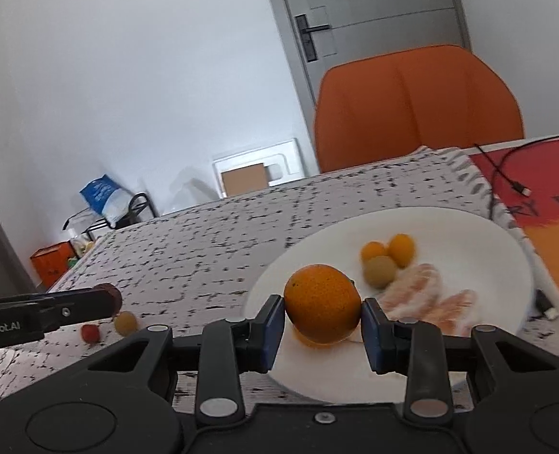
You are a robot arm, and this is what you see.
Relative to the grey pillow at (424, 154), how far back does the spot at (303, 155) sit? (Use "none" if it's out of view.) none
